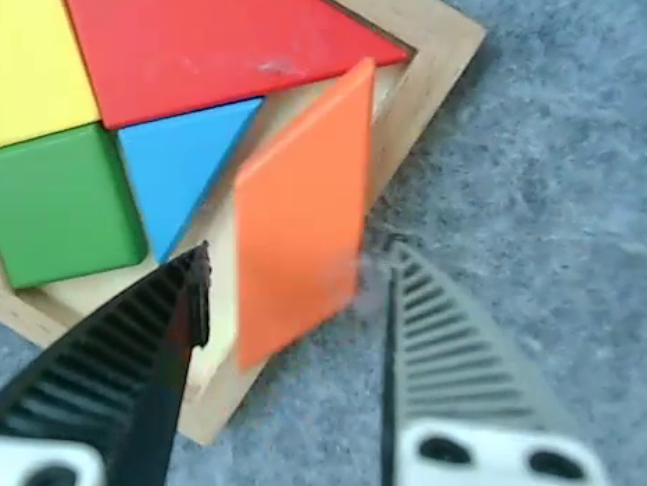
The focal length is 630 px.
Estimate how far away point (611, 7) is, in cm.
12.6
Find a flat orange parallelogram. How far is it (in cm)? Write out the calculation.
Location: (303, 206)
Edges: (236, 209), (363, 217)
Size in the image = √((363 − 236)² + (217 − 209)²) = 127 px
True size ≈ 2.4 cm
Depth = focal length × true size / size in the image = 630 × 2.4 / 127 = 11.9 cm
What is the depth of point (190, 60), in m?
0.134
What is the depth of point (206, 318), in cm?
11.9
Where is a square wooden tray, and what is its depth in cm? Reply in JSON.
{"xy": [439, 49], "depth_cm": 12.5}
